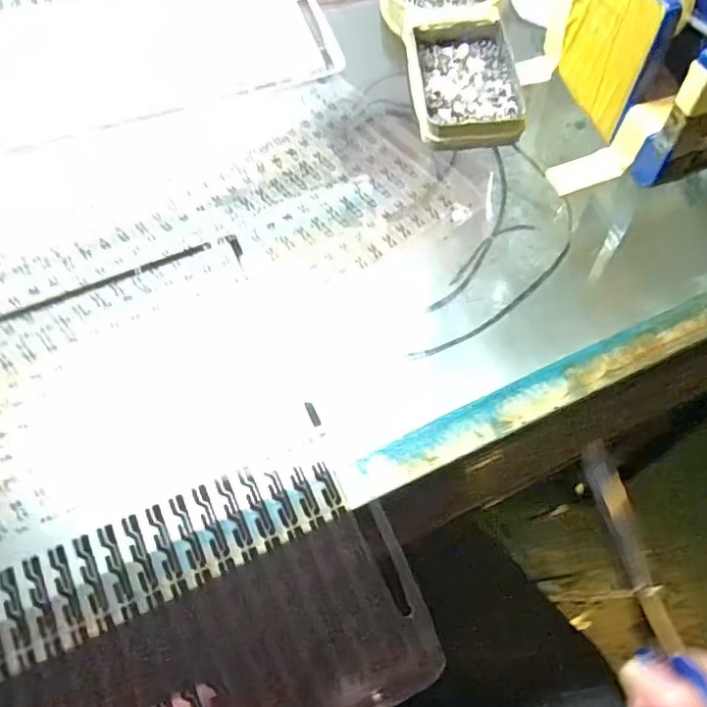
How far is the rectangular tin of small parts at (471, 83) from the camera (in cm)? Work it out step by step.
Edge pixels: (463, 19), (463, 149)
Physical span ≈ 7.7 cm
Apparent span = 149 - 19 = 130 px
Focal length ≈ 570 px
Distance from the camera = focal length × physical span / apparent span = 570 × 7.7 / 130 = 33.8 cm
